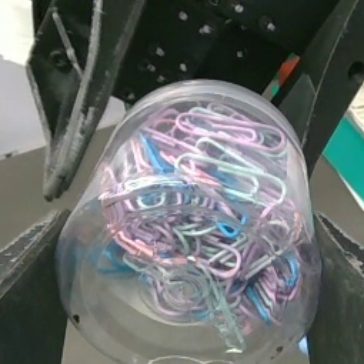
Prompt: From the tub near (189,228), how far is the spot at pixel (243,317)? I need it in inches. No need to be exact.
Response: 1 inch

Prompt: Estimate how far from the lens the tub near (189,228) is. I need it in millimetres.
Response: 112 millimetres

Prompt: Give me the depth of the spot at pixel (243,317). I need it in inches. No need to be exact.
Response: 5 inches

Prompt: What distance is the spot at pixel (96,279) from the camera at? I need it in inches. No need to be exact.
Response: 5 inches

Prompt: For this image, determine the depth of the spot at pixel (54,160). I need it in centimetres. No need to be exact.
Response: 16 centimetres

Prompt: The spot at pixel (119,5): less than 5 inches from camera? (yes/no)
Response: no

